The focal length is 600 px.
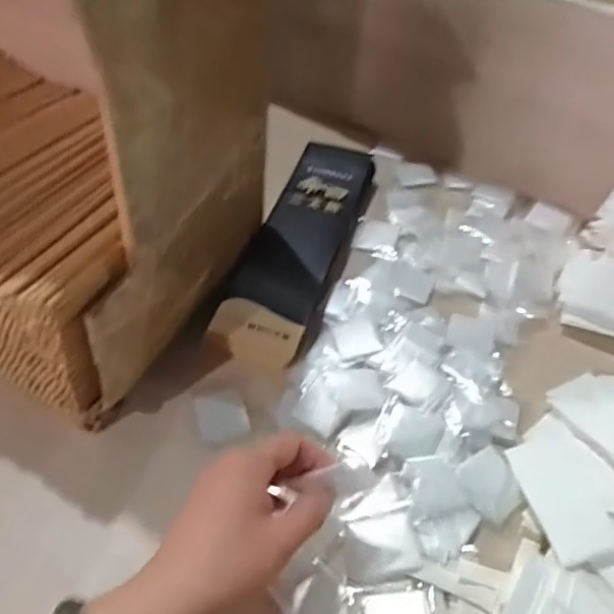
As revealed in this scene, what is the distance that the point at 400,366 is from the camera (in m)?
0.502

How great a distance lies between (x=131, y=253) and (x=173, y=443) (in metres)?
0.161

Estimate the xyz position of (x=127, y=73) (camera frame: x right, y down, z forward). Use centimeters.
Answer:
(-9.7, -12.6, 32.3)

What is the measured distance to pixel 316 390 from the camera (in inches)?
19.33

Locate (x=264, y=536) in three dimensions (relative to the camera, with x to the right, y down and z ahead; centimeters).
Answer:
(-2.4, 12.8, 33.6)

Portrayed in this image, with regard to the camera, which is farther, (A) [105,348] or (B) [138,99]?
(A) [105,348]

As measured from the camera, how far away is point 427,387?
1.597 ft

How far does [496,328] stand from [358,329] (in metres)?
0.125

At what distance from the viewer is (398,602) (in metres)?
0.396

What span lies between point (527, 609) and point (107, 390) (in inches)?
12.16

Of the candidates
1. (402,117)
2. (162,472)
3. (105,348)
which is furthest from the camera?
(402,117)

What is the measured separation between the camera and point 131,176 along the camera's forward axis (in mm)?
355

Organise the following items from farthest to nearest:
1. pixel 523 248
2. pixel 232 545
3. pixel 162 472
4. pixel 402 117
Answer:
pixel 402 117 > pixel 523 248 > pixel 162 472 > pixel 232 545

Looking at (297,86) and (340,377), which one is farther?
(297,86)

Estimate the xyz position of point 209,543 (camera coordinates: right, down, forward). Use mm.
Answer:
(-53, 128, 325)

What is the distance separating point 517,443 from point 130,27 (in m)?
0.391

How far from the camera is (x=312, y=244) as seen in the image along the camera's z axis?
0.567 m

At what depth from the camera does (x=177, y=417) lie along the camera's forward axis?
1.591ft

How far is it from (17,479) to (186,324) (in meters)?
0.171

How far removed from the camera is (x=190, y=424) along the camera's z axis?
48.0 cm

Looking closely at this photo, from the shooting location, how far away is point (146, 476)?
0.450 m

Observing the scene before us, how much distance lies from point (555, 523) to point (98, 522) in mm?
319

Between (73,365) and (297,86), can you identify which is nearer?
(73,365)
